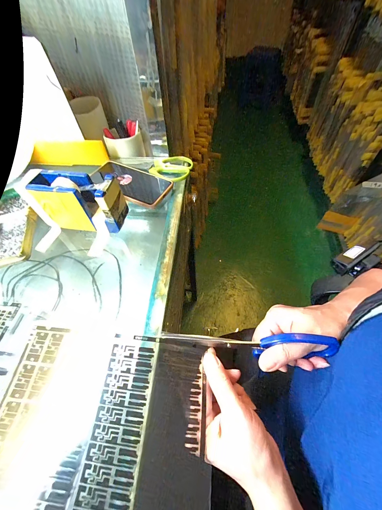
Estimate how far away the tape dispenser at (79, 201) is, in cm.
31.6
